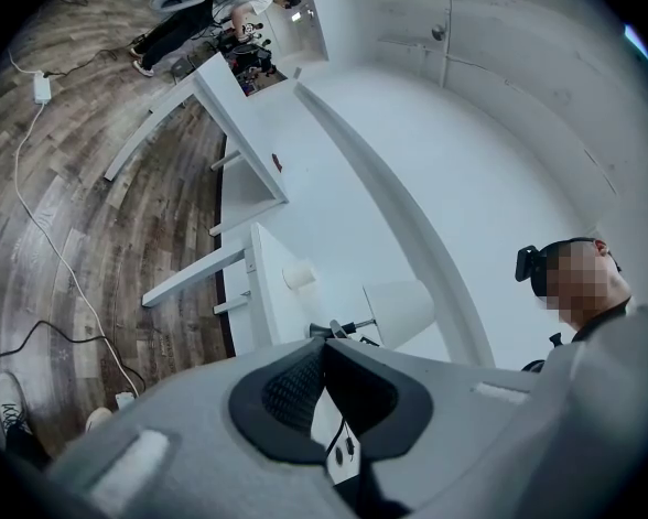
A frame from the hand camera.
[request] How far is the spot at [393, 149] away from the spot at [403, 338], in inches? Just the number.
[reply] 47.3
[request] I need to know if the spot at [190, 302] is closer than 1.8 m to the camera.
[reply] Yes.
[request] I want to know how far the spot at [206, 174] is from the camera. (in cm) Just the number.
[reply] 138.4
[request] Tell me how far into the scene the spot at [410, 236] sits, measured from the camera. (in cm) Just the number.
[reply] 95.6
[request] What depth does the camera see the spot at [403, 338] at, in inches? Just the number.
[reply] 16.0
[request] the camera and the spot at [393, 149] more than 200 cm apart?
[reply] No.
